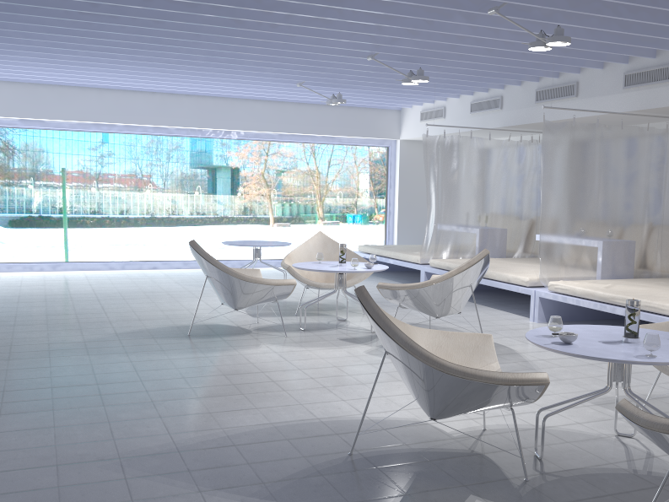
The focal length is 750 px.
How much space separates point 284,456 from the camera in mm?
3277

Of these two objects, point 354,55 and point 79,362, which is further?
point 354,55

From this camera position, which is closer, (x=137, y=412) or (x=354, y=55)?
(x=137, y=412)

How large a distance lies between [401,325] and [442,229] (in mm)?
5507

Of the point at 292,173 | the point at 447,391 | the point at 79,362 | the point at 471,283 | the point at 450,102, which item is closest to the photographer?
the point at 447,391

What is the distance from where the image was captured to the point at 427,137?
881 centimetres

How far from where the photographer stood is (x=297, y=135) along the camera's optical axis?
445 inches

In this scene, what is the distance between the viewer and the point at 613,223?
712 centimetres

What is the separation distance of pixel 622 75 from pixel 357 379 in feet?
14.7

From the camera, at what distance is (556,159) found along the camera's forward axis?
6.81 metres

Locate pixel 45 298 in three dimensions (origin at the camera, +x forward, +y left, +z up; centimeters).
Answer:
(777, 296, -49)

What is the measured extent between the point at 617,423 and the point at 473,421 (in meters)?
0.75

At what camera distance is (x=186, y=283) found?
916 centimetres

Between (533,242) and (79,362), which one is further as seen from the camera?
(533,242)

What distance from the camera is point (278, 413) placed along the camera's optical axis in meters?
3.90

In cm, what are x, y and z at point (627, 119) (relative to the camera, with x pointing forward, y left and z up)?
(786, -310, 139)

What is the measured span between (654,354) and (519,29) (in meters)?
3.59

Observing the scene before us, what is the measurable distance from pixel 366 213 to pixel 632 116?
6.52 meters

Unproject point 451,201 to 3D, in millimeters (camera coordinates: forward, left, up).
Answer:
(8987, -1414, 599)

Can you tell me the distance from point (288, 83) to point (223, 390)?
5.63 meters

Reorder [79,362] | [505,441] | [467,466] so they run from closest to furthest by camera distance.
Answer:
[467,466], [505,441], [79,362]

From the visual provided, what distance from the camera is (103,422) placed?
3.72 metres

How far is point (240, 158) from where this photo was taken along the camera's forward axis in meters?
12.7
